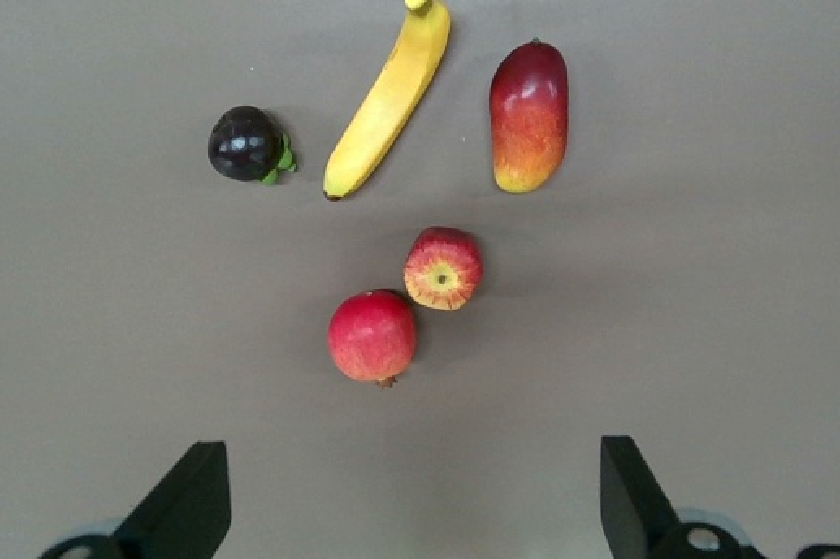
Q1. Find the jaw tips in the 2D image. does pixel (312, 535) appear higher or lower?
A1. Lower

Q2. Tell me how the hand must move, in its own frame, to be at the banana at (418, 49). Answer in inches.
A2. 0.9 in to the left, then 6.4 in up, then 13.7 in forward

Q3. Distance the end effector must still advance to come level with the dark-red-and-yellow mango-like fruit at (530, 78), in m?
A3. Roughly 0.330 m

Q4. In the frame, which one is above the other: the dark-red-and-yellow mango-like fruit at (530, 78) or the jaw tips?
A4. The dark-red-and-yellow mango-like fruit at (530, 78)

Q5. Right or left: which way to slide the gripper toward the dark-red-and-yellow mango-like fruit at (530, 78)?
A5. Right

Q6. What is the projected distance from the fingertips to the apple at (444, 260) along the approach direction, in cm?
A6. Roughly 35.2 cm

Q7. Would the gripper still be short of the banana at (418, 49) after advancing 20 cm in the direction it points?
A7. Yes

